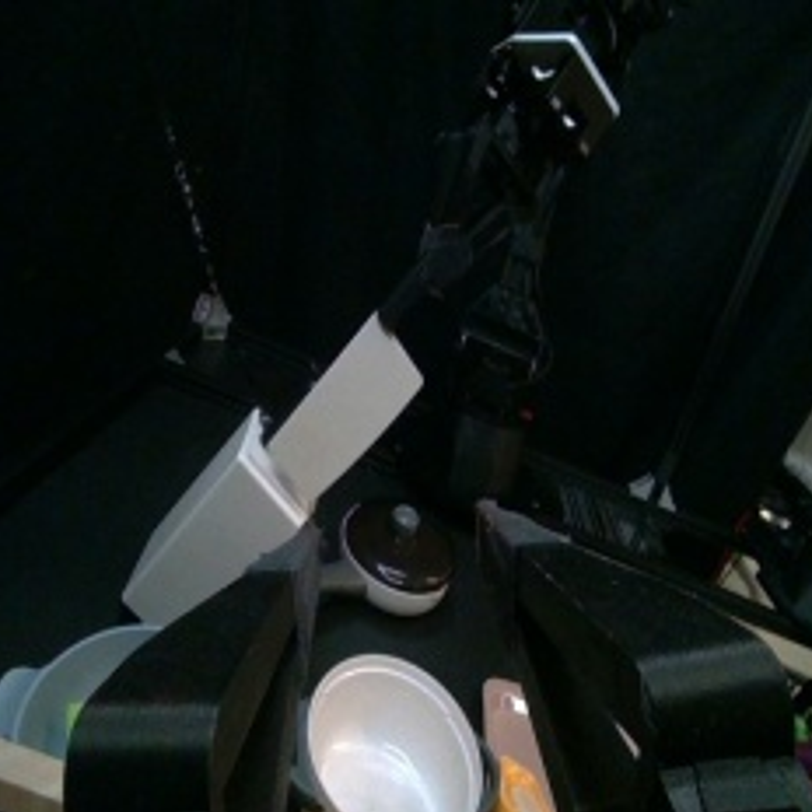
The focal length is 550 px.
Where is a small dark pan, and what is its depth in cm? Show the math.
Position in the image: (400, 547)
Edge pixels: (341, 538), (450, 576)
Apparent size = sqrt((450 - 341)^2 + (576 - 538)^2) = 115 px
True size ≈ 11.5 cm
Depth = focal length * true size / apparent size = 550 * 11.5 / 115 = 55.0 cm
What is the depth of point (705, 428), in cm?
101.9
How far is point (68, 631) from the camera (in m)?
0.43
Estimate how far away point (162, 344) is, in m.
0.77
